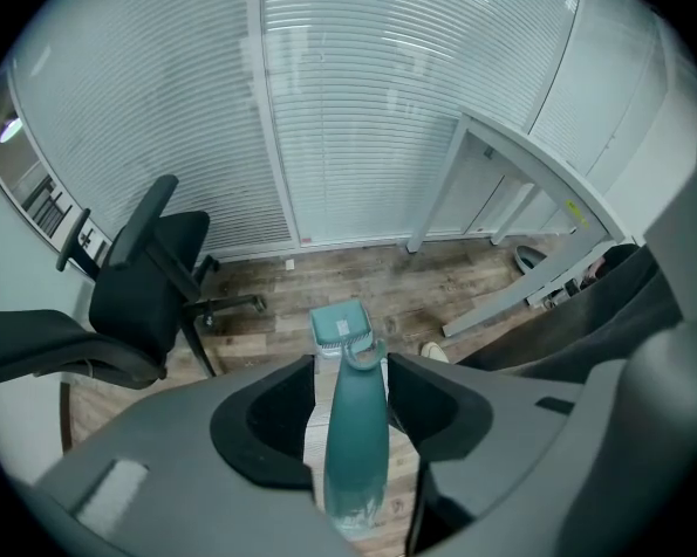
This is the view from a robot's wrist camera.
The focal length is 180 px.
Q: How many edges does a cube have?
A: A cube has twelve edges.
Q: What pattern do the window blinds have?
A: The blinds have thin horizontal stripes formed by their slats.
Q: Of the surface at <250, 358> and the surface at <238, 158>, which one is farther from the camera? Use a full sentence.
A: Of the surface at <238, 158> and the surface at <250, 358>, the one with the larger depth is the surface at <250, 358>.
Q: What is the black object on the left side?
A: It is an office chair with armrests.
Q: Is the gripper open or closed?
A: The gripper is closed around a teal object.
Q: closer one? the surface at <212, 165> / the pan at <340, 325>
Use a full sentence.
A: Between the surface at <212, 165> and the pan at <340, 325>, the one closer to the camera is the surface at <212, 165>.
Q: which one closer to camera, the surface at <326, 187> or the surface at <388, 146>? Use a full sentence.
A: Weighing the surface at <326, 187> against the surface at <388, 146> for camera distance, the nearer is the surface at <388, 146>.
